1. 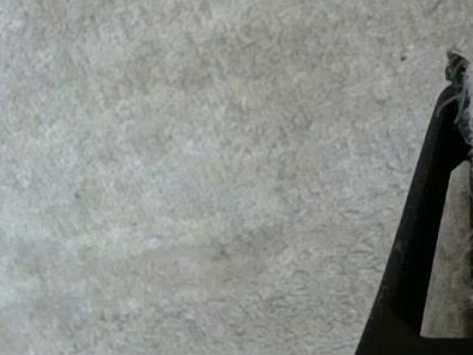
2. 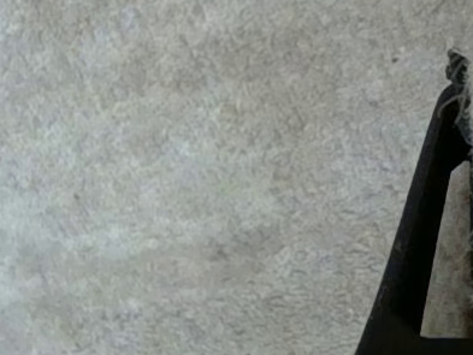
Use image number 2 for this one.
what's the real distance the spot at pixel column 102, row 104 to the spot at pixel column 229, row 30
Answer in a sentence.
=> In the real scene, the spot at pixel column 102, row 104 and the spot at pixel column 229, row 30 are separated by 7.4 centimetres, point to point.
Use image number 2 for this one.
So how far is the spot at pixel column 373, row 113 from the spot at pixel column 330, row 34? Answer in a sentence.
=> From the spot at pixel column 373, row 113 to the spot at pixel column 330, row 34 it is 3.8 centimetres.
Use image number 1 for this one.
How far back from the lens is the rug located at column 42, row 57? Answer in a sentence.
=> The estimated depth of the rug located at column 42, row 57 from the camera is 35.0 centimetres.
